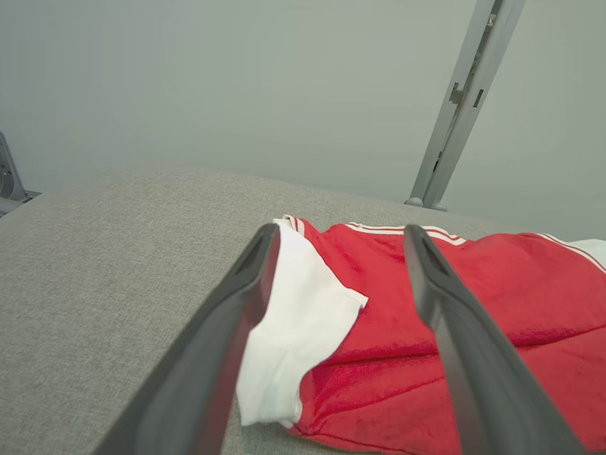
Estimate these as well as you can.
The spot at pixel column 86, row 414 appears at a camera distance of 17 centimeters.
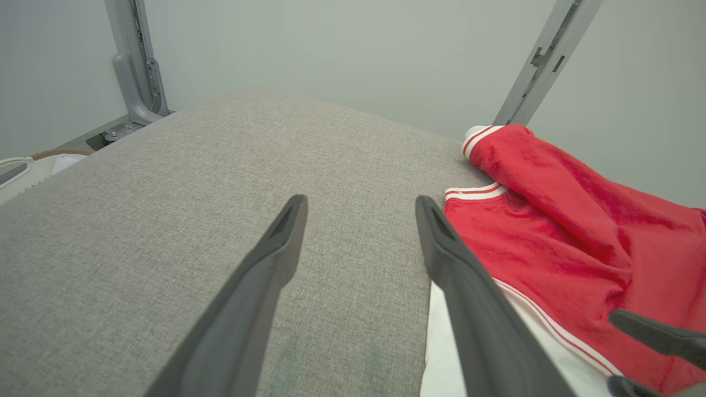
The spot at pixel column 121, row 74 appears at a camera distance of 71 centimeters.
